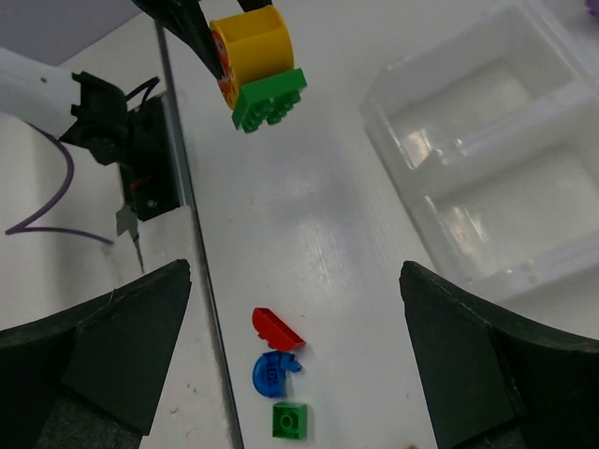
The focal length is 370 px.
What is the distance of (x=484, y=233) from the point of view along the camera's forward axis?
1.234 feet

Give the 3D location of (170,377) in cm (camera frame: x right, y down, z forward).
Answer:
(-17.2, 19.5, 46.1)

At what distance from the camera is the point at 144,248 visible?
529mm

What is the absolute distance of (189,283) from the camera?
150 mm

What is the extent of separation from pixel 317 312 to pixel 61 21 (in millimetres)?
666

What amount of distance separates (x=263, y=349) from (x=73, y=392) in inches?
14.68

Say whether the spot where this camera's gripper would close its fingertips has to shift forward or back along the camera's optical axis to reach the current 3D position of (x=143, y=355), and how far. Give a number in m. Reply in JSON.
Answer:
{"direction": "back", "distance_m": 0.041}

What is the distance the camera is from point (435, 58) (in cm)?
37.8

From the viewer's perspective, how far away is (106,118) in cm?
43.5

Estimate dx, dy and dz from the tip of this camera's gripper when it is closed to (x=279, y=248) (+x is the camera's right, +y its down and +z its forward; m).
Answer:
(-0.029, 0.013, 0.306)

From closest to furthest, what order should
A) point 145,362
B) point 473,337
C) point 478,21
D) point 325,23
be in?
point 473,337
point 145,362
point 478,21
point 325,23

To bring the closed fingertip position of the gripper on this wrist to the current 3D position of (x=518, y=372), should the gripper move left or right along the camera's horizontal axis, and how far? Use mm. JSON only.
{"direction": "right", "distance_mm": 44}

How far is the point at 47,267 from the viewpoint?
606 mm

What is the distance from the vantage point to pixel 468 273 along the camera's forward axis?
1.087 ft

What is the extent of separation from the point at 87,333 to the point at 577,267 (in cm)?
32.0

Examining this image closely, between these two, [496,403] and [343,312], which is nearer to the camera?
[496,403]

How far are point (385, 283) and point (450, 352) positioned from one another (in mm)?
309

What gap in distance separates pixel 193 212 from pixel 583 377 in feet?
1.67

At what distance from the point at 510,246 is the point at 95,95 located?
0.49 metres

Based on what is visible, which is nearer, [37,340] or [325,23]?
[37,340]

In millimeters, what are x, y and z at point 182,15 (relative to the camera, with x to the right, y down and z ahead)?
(-70, -118, 207)

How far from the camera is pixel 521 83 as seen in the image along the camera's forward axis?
1.298 feet

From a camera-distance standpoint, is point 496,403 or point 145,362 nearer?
point 496,403

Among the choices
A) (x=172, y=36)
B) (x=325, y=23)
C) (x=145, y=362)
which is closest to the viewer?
(x=145, y=362)

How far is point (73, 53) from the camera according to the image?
0.69 m

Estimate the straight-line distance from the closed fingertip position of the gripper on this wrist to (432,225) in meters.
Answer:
0.25

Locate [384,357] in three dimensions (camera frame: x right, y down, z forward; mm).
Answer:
(81, 141, 383)
